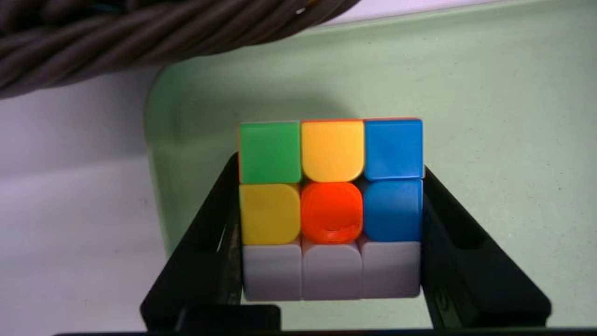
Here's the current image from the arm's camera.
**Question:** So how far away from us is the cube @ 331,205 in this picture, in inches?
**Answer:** 3.5 inches.

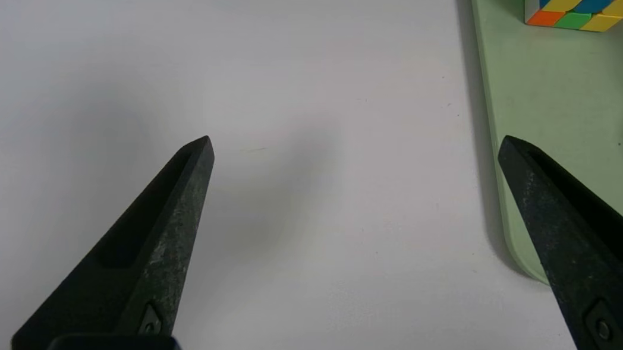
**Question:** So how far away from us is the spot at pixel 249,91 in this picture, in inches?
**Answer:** 9.9 inches.

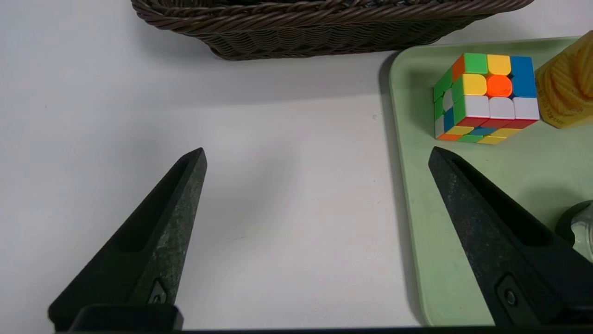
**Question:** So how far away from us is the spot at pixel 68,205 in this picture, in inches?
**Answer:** 11.0 inches.

